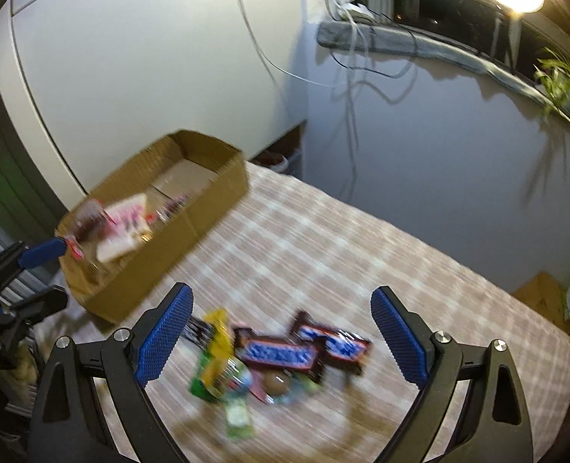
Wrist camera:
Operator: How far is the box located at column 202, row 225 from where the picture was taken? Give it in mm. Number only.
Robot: 259
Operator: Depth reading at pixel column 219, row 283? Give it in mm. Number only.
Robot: 234
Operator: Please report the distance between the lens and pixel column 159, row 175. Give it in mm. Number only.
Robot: 340
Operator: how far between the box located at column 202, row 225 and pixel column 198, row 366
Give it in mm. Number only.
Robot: 155
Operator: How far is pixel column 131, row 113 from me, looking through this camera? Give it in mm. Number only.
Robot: 275
